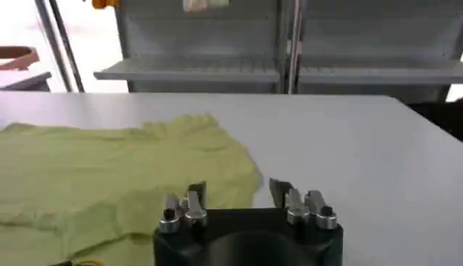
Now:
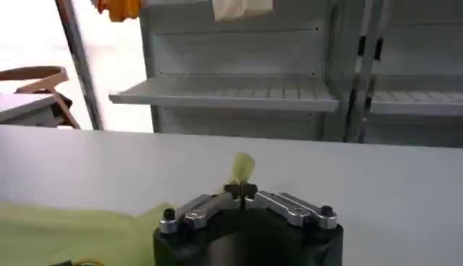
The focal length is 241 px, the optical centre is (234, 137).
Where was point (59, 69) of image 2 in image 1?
[30, 49]
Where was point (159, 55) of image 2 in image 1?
[133, 37]
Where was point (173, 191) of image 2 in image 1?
[169, 117]
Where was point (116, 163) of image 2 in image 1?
[129, 108]
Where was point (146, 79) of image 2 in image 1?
[123, 60]
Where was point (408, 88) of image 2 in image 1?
[332, 65]
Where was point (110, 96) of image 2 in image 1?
[95, 73]
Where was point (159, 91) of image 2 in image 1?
[136, 69]
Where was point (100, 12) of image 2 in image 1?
[84, 0]
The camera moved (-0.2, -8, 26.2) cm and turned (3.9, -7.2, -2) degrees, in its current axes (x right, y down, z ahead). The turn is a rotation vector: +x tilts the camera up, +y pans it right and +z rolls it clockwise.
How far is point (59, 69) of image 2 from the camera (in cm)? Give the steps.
Same point in image 1: (30, 49)
Lens distortion: small
Corrected for the turn = (30, 49) rotated by (-3.9, 7.2, 2) degrees = (83, 68)
Disparity in x = 83 - 59 = 24 px
Pixels from centre = 83 - 234 = -151 px
Depth = (focal length · move right - pixels from centre · move ahead) / disparity = (241 · (-0.2) - (-151) · 26.2) / 24 = (-48.2 - (-3956.2)) / 24 = 3908 / 24 = 162.8 cm
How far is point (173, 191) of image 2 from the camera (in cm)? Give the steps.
Same point in image 1: (169, 117)
Lens distortion: small
Corrected for the turn = (169, 117) rotated by (-3.9, 7.2, 2) degrees = (201, 132)
Disparity in y = 132 - 191 = -59 px
Pixels from centre = 132 - 137 = -5 px
Depth = (focal length · move down - pixels from centre · move ahead) / disparity = (241 · (-8) - (-5) · 26.2) / (-59) = (-1928 - (-131)) / (-59) = -1797 / (-59) = 30.5 cm
